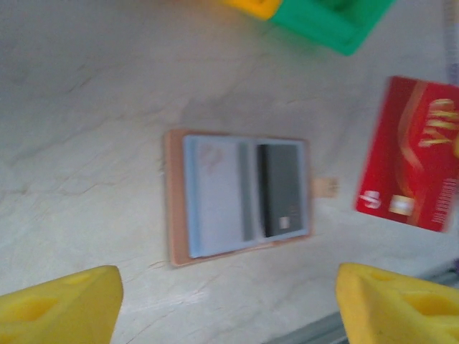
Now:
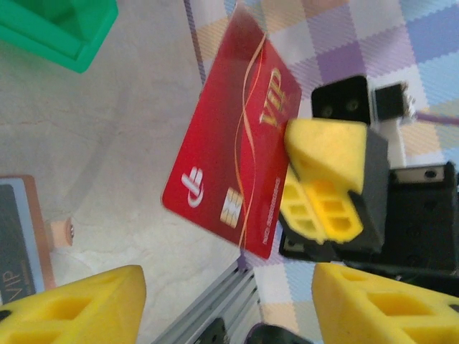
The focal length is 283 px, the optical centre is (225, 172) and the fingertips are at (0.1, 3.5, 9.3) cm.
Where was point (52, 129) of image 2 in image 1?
[319, 104]
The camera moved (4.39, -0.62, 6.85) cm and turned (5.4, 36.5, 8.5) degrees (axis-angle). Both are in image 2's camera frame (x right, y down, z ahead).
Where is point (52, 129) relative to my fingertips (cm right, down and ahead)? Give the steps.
Match in image 1: (319, 104)
Lens distortion: small
Without the rotation = (319, 104) rotated by (-5.4, -36.5, -8.5) degrees = (124, 133)
Shift in x = 124 − 52 = 72 px
Pixels from centre = 124 − 225 = -101 px
Depth = (focal length × move right − pixels from centre × move ahead) ÷ shift = (283 × 4.39 − (-101) × 6.85) ÷ 72 = (1242.37 − (-691.85)) ÷ 72 = 1934.22 ÷ 72 = 26.9 cm
Right of the camera ≈ -16.7 cm
Down from the camera ≈ -4.2 cm
Offset = (right, down, depth) − fingertips = (-16.7, -4.2, 26.9) − (0.1, 3.5, 9.3) = (-16.8, -7.7, 17.6) cm
Between the fingers? no
